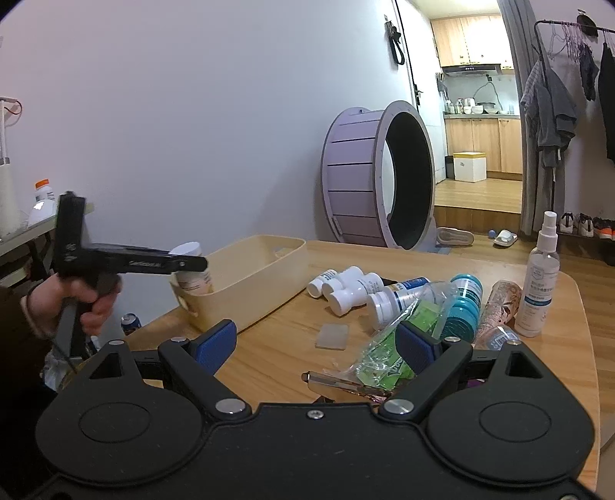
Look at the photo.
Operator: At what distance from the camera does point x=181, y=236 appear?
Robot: 36.4 inches
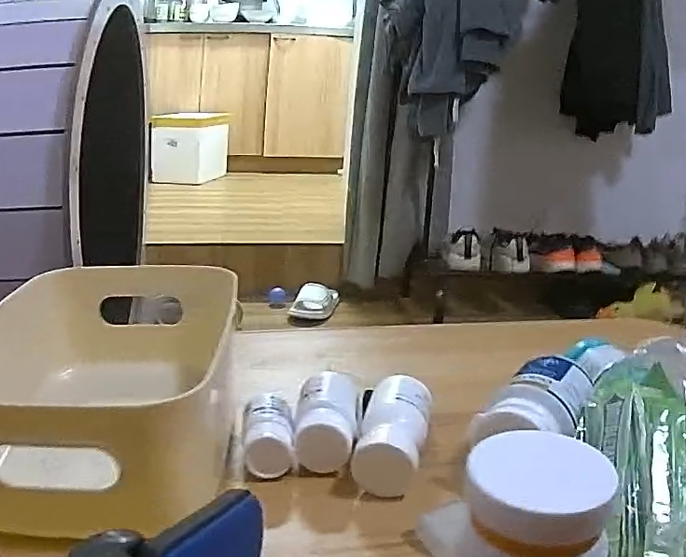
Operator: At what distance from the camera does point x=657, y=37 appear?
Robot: 67.3 inches
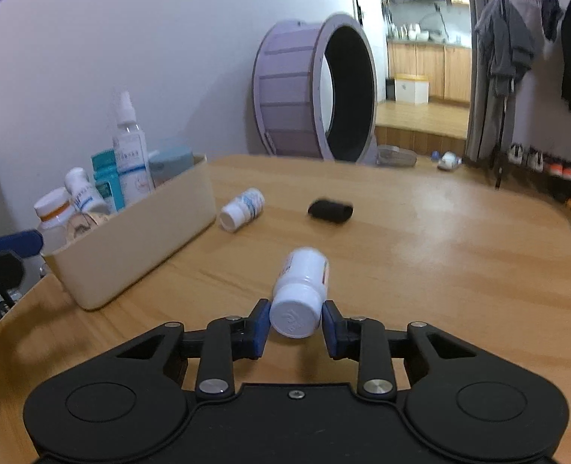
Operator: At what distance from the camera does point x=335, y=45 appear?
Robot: 49.3 inches
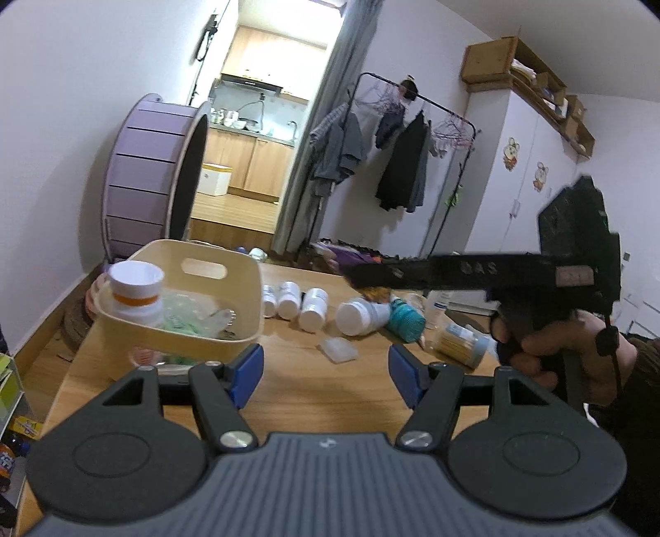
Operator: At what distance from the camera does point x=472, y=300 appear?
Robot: 91.6 inches
